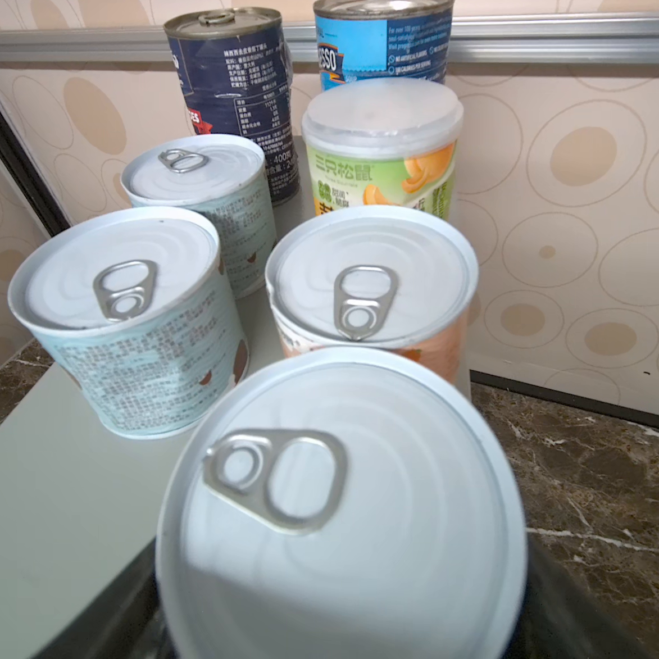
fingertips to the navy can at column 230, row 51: 24.3 cm
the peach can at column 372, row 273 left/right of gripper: Right
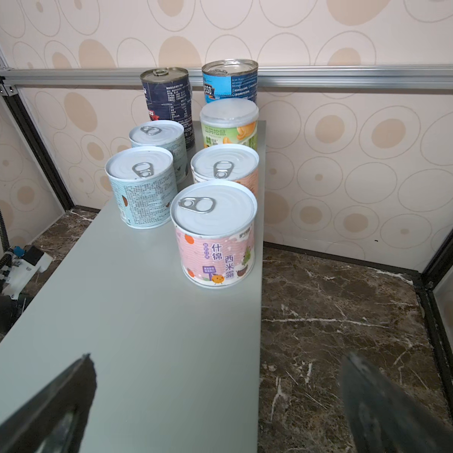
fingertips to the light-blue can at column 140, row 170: 22.8 cm
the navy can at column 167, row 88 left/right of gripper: Left
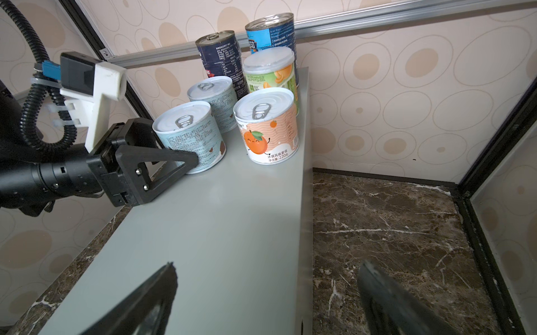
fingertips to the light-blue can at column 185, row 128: 18.1 cm
